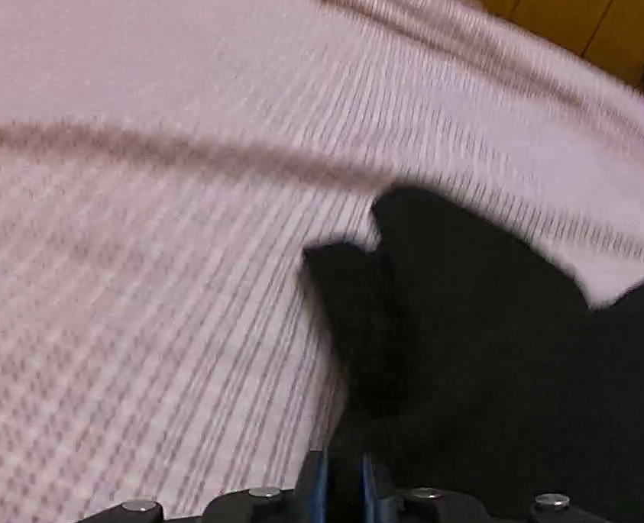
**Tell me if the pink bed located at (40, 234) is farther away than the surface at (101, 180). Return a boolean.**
False

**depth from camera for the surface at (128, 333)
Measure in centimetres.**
23.0 centimetres.

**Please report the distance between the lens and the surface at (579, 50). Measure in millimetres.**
2549 millimetres.

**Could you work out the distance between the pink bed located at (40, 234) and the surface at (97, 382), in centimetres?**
9.3 centimetres.

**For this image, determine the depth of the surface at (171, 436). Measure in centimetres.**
20.0 centimetres.

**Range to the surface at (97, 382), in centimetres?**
20.7 centimetres.

